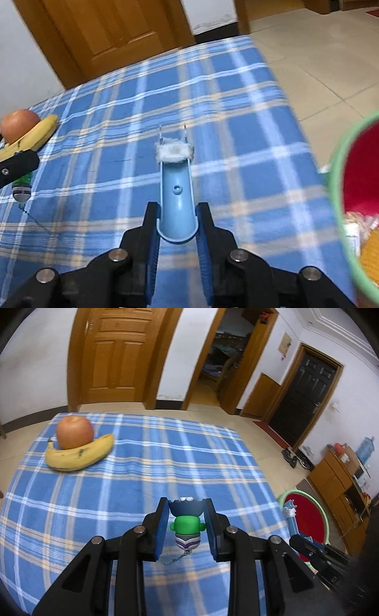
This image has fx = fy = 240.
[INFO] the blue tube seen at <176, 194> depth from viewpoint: 0.13 meters
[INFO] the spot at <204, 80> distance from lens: 0.32 meters
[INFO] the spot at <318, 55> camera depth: 1.24 meters
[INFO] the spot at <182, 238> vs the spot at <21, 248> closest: the spot at <182, 238>
